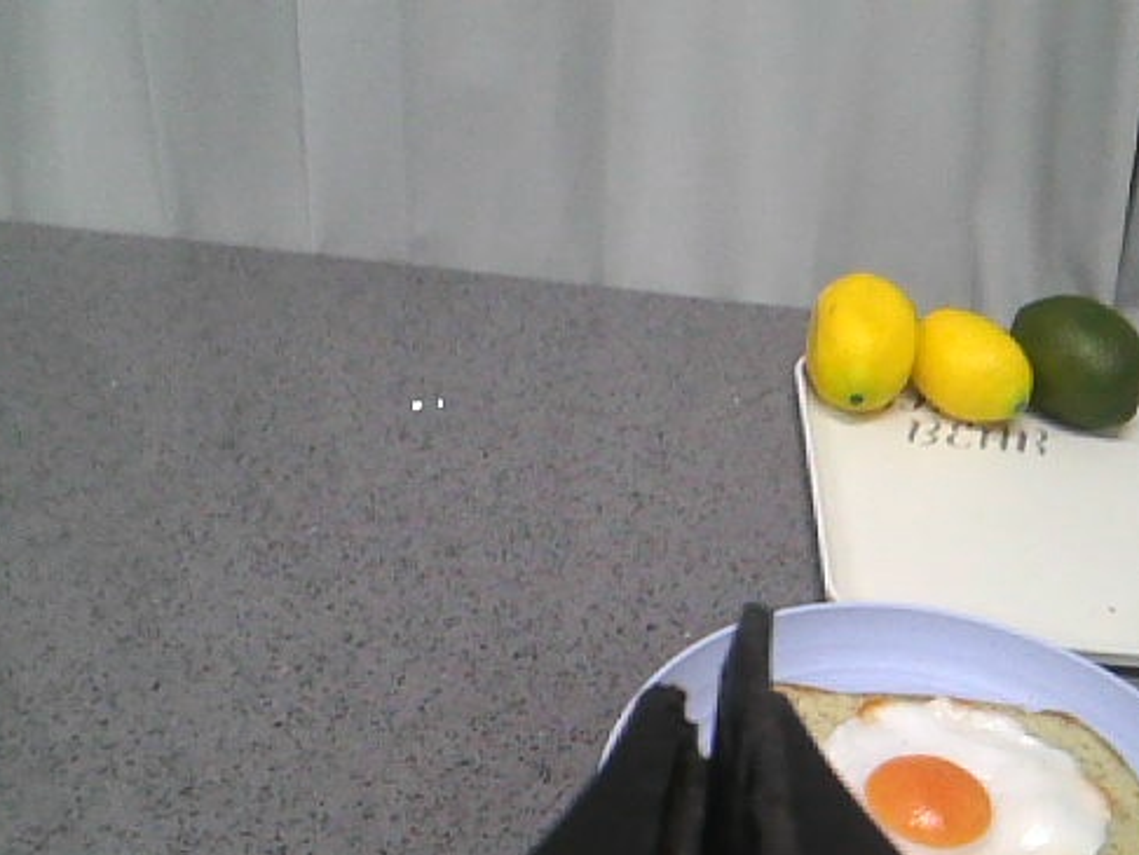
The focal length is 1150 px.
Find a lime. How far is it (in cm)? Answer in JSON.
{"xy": [1090, 361], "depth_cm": 62.8}
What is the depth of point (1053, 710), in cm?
42.6
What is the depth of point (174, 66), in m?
0.67
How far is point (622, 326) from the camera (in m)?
0.71
